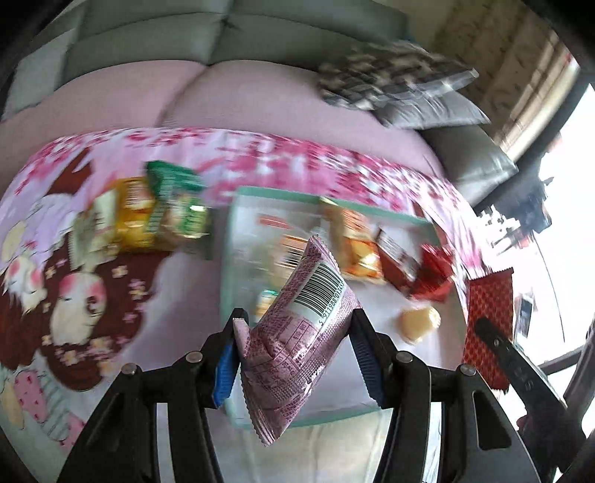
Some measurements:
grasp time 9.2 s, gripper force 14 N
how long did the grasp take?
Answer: The grasp took 9.2 s.
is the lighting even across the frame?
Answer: no, overexposed at the right edge
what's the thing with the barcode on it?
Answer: It's a pink printed snack packet.
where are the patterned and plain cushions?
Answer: on the right end of the sofa
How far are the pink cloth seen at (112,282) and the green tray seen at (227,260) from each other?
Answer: Roughly 5.0 inches
